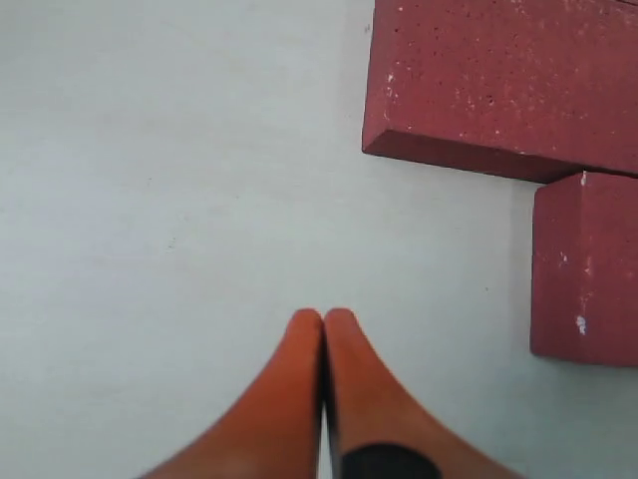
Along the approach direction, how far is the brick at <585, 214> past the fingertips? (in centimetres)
18.4 cm
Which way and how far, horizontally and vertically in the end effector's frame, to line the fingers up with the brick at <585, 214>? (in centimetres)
Right: 16.2 cm, down: 3.3 cm
